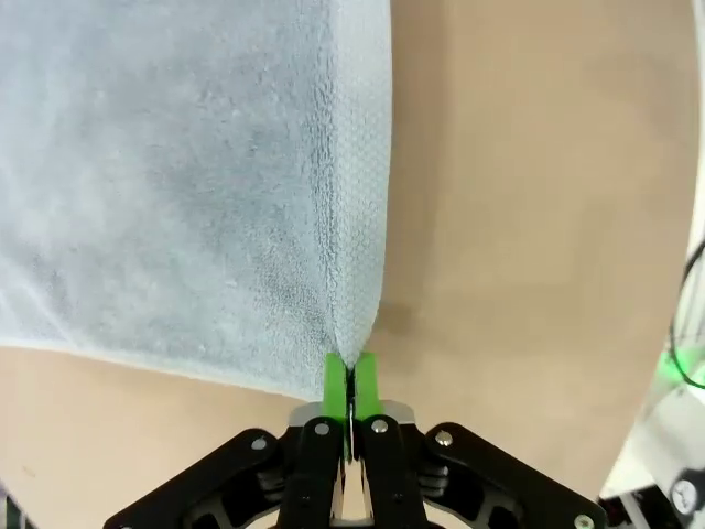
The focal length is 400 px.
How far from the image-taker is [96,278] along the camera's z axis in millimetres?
176

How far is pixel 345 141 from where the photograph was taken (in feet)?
0.41

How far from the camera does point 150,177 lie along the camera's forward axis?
15.7 centimetres

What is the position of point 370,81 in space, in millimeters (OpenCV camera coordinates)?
(7, -62, 119)

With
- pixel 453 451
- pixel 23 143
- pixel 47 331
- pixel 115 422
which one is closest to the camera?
pixel 453 451

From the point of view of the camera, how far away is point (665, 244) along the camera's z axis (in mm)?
154

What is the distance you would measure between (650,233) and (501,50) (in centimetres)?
11.1

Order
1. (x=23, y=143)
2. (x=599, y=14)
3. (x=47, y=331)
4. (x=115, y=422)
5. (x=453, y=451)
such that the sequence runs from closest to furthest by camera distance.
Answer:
(x=453, y=451), (x=599, y=14), (x=23, y=143), (x=47, y=331), (x=115, y=422)

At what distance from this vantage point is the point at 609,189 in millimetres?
148

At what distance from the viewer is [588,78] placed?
131 mm

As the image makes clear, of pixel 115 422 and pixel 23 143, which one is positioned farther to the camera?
pixel 115 422

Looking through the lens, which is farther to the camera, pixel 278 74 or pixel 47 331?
pixel 47 331

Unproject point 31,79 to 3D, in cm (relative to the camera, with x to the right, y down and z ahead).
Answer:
(-16.1, -9.8, 13.8)

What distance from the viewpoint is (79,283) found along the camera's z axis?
17.8cm

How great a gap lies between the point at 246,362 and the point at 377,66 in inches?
5.62

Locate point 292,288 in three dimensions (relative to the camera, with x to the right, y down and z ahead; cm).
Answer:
(-2.5, 0.7, 17.2)

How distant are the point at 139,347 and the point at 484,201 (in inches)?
7.20

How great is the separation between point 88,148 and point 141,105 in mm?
36

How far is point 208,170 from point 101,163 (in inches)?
2.21

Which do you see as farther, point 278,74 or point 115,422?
point 115,422

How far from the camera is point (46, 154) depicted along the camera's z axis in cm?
15.3

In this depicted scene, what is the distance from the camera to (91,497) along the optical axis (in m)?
0.26
